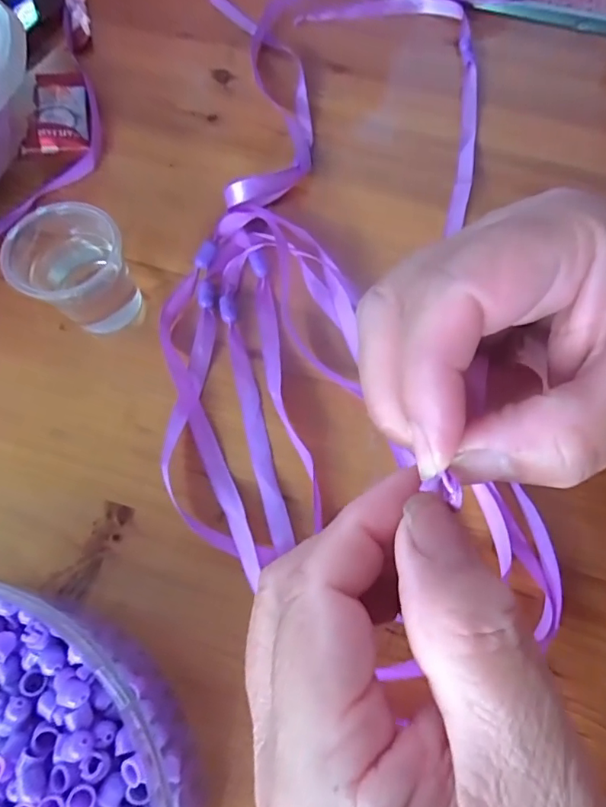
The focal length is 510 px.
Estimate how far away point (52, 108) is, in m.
0.312
